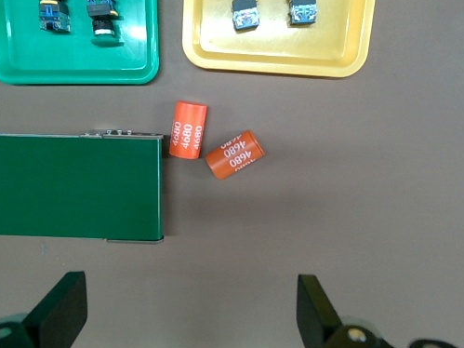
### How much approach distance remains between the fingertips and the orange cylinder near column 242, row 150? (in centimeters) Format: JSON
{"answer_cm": 37.4}

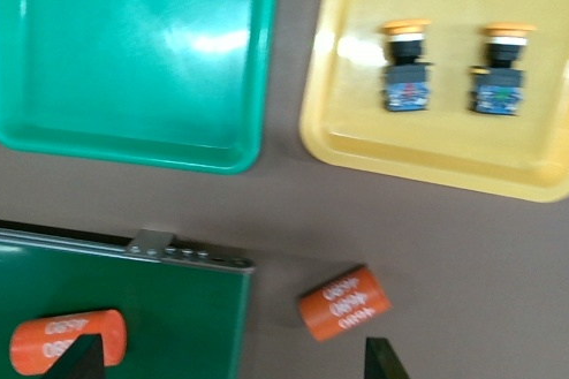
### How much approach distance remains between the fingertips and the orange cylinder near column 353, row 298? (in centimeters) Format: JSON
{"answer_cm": 25.4}

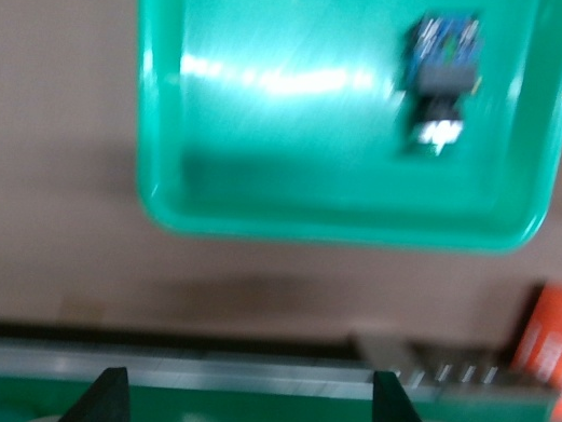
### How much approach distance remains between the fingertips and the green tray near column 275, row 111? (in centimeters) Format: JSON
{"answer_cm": 11.2}

